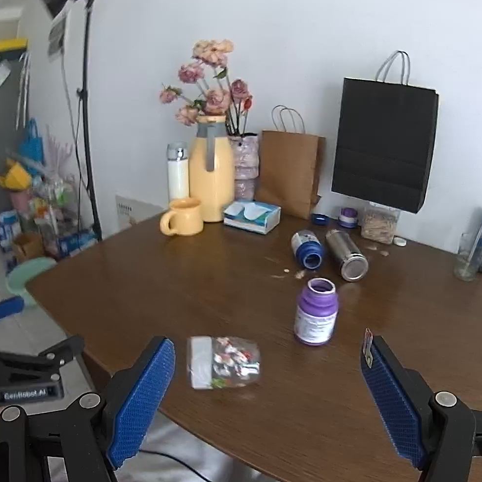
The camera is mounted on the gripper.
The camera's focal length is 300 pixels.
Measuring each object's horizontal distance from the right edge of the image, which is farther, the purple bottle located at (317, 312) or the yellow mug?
the yellow mug
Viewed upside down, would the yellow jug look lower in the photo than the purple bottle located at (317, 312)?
yes
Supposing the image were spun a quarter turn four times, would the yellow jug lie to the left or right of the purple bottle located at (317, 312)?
left
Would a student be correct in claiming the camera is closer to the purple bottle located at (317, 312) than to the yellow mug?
yes
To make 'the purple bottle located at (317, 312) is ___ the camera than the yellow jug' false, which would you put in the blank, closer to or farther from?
farther from
